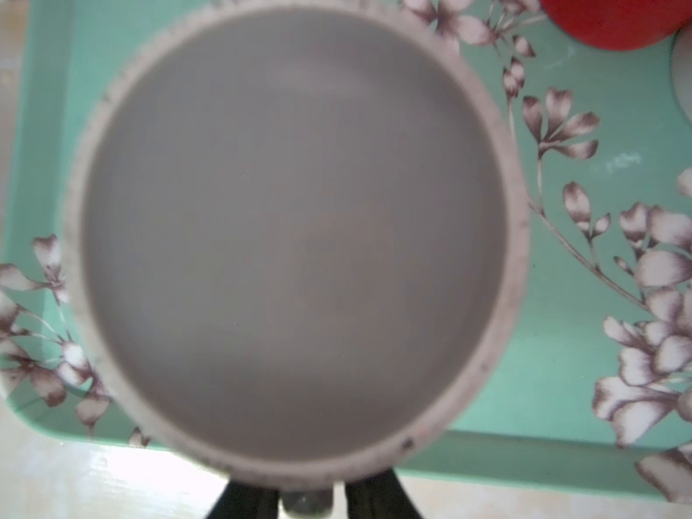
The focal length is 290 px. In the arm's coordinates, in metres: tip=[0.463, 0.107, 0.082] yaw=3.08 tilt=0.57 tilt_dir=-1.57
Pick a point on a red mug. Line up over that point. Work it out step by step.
Red mug: pixel (610, 24)
Where the gripper would land: (312, 363)
Offset right in the picture ≈ 0.151 m
Offset up in the picture ≈ 0.160 m
Picture right, in the arm's axes = (cos(yaw), sin(yaw)) = (cos(3.08), sin(3.08)) = (-0.998, 0.062)
Picture up, in the arm's axes = (-sin(yaw), cos(yaw)) = (-0.062, -0.998)
Move = offset right × picture right + offset up × picture up = 0.151 × (-0.998, 0.062) + 0.160 × (-0.062, -0.998) = (-0.161, -0.150) m
Goal = tip + move = (0.463, 0.107) + (-0.161, -0.150) = (0.302, -0.043) m
Length of the move = √((-0.161)² + (-0.150)²) = 0.220 m
Already lined up (within 0.02 m)? 0.220 ≥ 0.02, so no
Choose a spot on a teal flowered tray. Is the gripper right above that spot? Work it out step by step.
Teal flowered tray: pixel (607, 407)
Where the gripper would land: (312, 363)
Offset right in the picture ≈ 0.152 m
Offset up in the picture ≈ -0.020 m
Picture right, in the arm's axes = (cos(yaw), sin(yaw)) = (cos(3.08), sin(3.08)) = (-0.998, 0.062)
Picture up, in the arm's axes = (-sin(yaw), cos(yaw)) = (-0.062, -0.998)
Move = offset right × picture right + offset up × picture up = 0.152 × (-0.998, 0.062) + (-0.020) × (-0.062, -0.998) = (-0.150, 0.029) m
Goal = tip + move = (0.463, 0.107) + (-0.150, 0.029) = (0.313, 0.136) m
Length of the move = √((-0.150)² + 0.029²) = 0.153 m
Lined up (within 0.02 m)? 0.153 ≥ 0.02, so no
